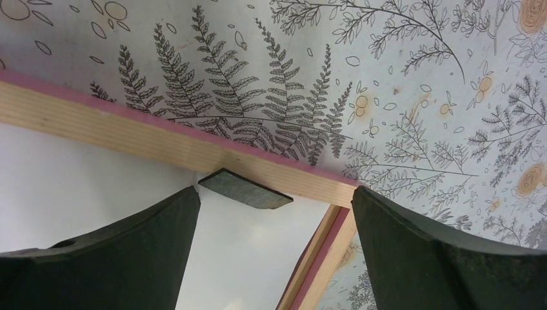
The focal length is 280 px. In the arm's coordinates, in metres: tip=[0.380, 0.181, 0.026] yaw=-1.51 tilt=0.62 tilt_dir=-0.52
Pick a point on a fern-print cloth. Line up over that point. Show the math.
Fern-print cloth: pixel (382, 90)
Going straight down, the gripper lands at: (270, 186)
Gap right in the image ≈ 0.086 m
Gap up in the image ≈ 0.046 m
Image right, in the arm's axes = (cos(yaw), sin(yaw)) = (cos(-1.51), sin(-1.51)) = (0.061, -0.998)
Image up, in the arm's axes = (-sin(yaw), cos(yaw)) = (0.998, 0.061)
Move = gap right × image right + gap up × image up = 0.086 × (0.061, -0.998) + 0.046 × (0.998, 0.061) = (0.051, -0.083) m
Goal = tip + move = (0.380, 0.181) + (0.051, -0.083) = (0.431, 0.098) m
Length of the move = √(0.051² + (-0.083)²) = 0.097 m
Lined up before the move (within 0.02 m)? 0.097 ≥ 0.02, so no
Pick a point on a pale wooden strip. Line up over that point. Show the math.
Pale wooden strip: pixel (35, 111)
Going straight down, the gripper lands at: (270, 186)
Gap right in the image ≈ -0.096 m
Gap up in the image ≈ 0.049 m
Image right, in the arm's axes = (cos(yaw), sin(yaw)) = (cos(-1.51), sin(-1.51)) = (0.061, -0.998)
Image up, in the arm's axes = (-sin(yaw), cos(yaw)) = (0.998, 0.061)
Move = gap right × image right + gap up × image up = -0.096 × (0.061, -0.998) + 0.049 × (0.998, 0.061) = (0.043, 0.099) m
Goal = tip + move = (0.380, 0.181) + (0.043, 0.099) = (0.423, 0.280) m
Length of the move = √(0.043² + 0.099²) = 0.108 m
Lined up before the move (within 0.02 m)? 0.108 ≥ 0.02, so no
